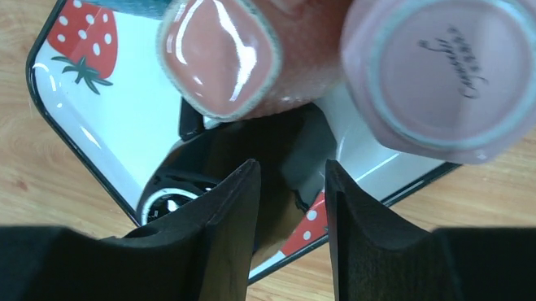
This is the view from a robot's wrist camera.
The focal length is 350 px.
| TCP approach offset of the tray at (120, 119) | 11.2 centimeters. |
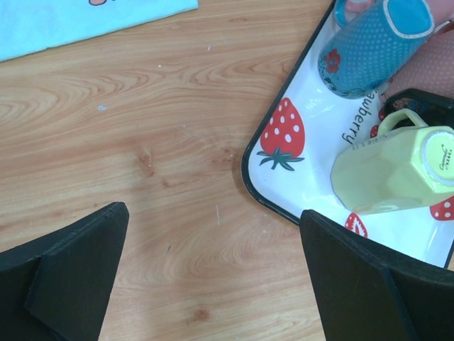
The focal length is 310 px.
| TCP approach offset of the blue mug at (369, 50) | 21.5 centimeters. |
